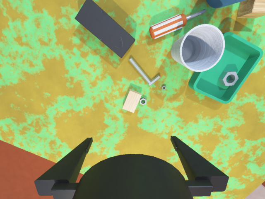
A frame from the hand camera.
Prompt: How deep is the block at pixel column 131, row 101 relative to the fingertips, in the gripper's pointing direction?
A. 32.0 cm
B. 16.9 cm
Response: B

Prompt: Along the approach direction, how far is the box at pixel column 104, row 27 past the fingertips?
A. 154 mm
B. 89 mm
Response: A

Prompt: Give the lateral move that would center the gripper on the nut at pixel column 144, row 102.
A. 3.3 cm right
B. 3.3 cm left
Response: A

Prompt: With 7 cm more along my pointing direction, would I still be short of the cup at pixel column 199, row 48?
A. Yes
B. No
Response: A

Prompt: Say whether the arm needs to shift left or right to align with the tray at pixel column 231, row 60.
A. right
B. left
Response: A

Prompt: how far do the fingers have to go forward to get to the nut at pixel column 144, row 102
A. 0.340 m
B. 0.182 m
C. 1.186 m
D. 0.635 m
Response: B

